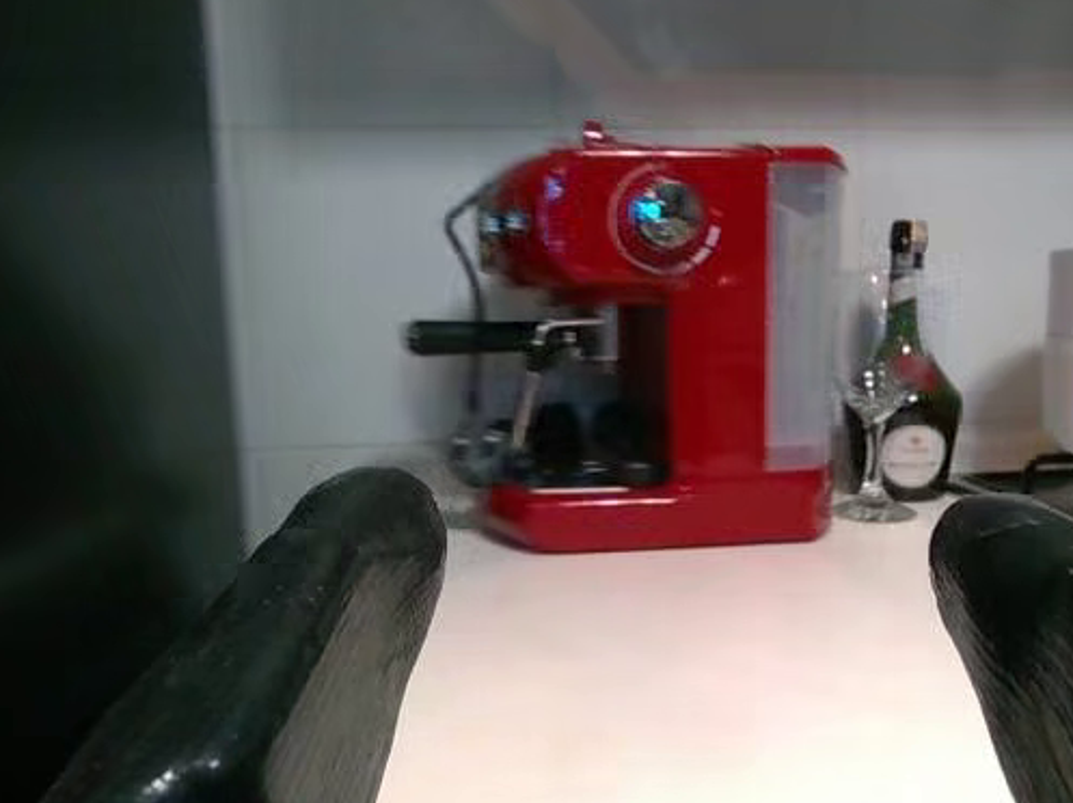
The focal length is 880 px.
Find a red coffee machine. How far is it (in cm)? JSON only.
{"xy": [683, 264], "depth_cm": 59.1}
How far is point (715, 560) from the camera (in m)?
0.591
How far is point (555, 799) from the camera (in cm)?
29.8
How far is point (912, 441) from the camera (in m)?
0.734
